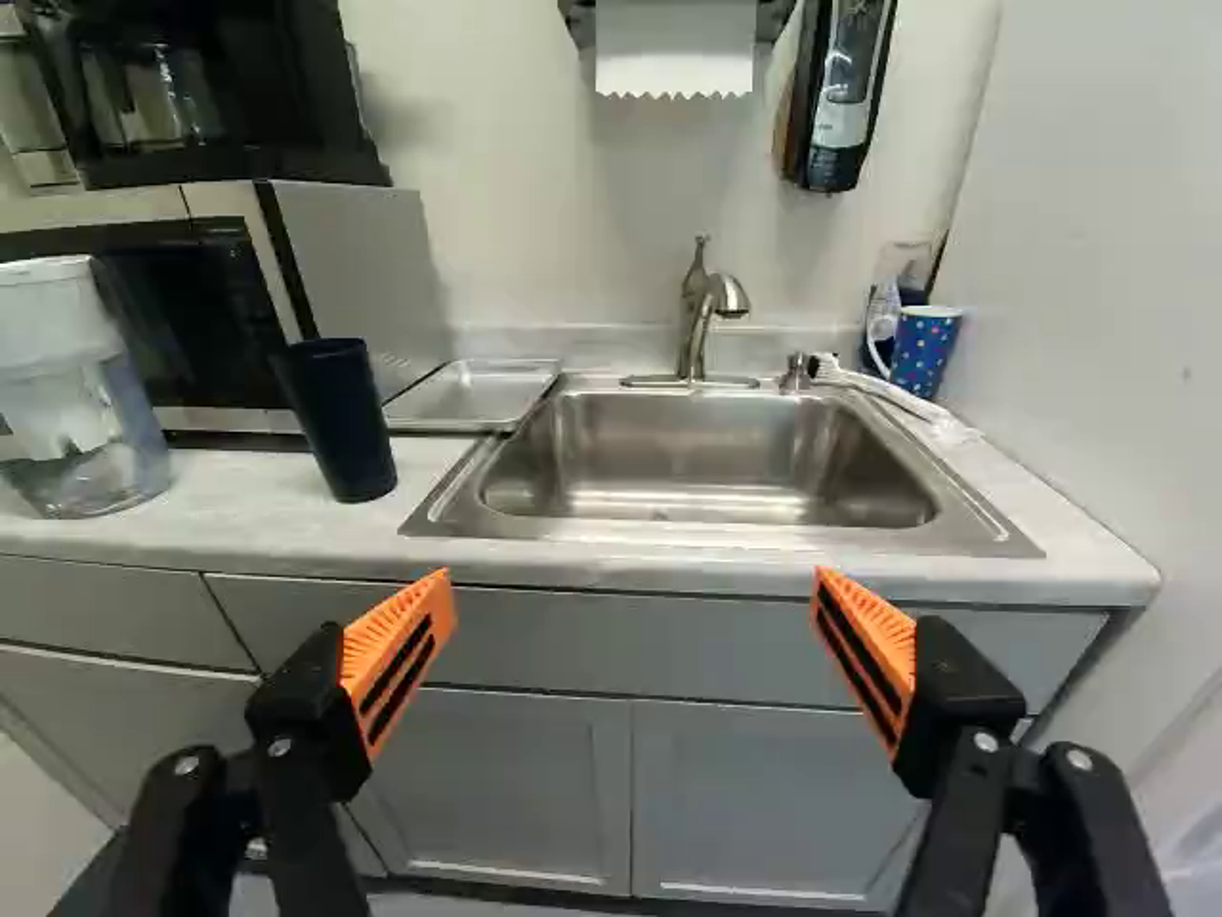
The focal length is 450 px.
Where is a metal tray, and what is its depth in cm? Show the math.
Location: (472, 396)
Edges: (400, 396), (541, 396)
Size in pixels = 541 − 400 = 141 px
Actual size ≈ 21.7 cm
Depth = focal length × actual size ÷ size in pixels = 450 × 21.7 ÷ 141 = 69.3 cm
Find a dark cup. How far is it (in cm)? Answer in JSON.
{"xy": [325, 373], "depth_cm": 41.1}
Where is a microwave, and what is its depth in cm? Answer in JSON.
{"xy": [214, 272], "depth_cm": 48.0}
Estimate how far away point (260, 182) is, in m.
0.442
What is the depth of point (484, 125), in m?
0.721
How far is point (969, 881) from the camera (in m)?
0.076
